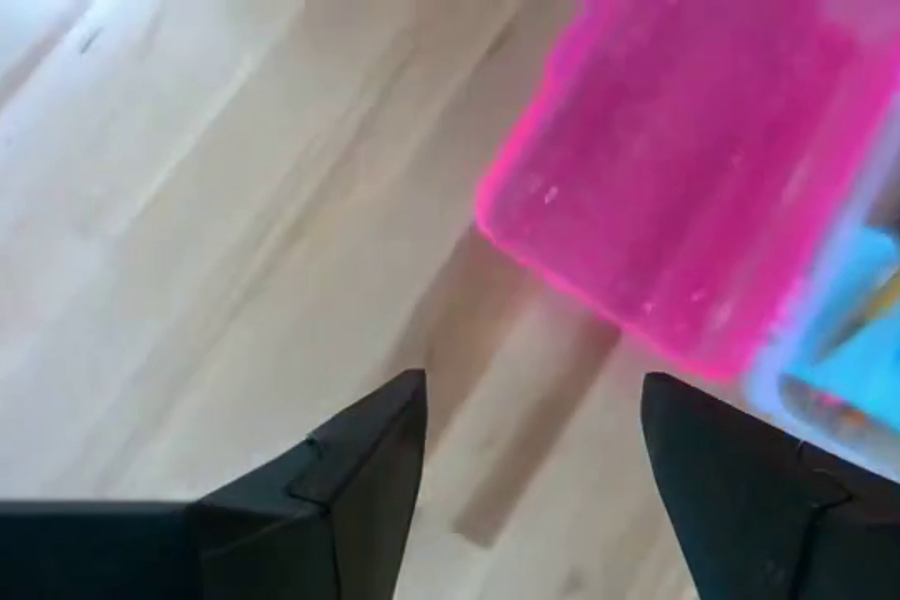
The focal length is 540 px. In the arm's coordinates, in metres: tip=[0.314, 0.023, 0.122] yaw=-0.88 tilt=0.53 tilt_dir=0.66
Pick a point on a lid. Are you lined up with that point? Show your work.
Lid: at (667, 182)
Where the gripper would land: (513, 402)
Gap right in the image ~ 0.077 m
Gap up in the image ~ 0.107 m
Image right, in the arm's axes = (cos(yaw), sin(yaw)) = (cos(-0.88), sin(-0.88)) = (0.637, -0.771)
Image up, in the arm's axes = (-sin(yaw), cos(yaw)) = (0.771, 0.637)
Move = gap right * image right + gap up * image up = 0.077 * (0.637, -0.771) + 0.107 * (0.771, 0.637) = (0.132, 0.009) m
New position = tip + move = (0.314, 0.023) + (0.132, 0.009) = (0.446, 0.032) m
Distance to move = sqrt(0.132**2 + 0.009**2) = 0.132 m
Lined up (within 0.02 m)? 0.132 >= 0.02, so no
